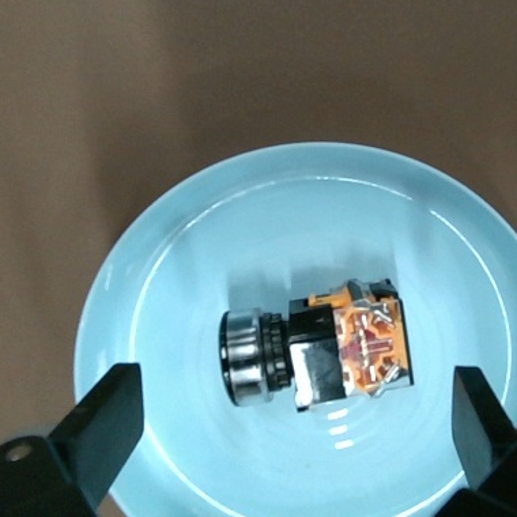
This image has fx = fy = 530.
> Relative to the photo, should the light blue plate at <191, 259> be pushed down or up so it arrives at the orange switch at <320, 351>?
Down.
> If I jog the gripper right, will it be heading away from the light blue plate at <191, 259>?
Yes.
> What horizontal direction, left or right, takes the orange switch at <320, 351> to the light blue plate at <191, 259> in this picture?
Left.
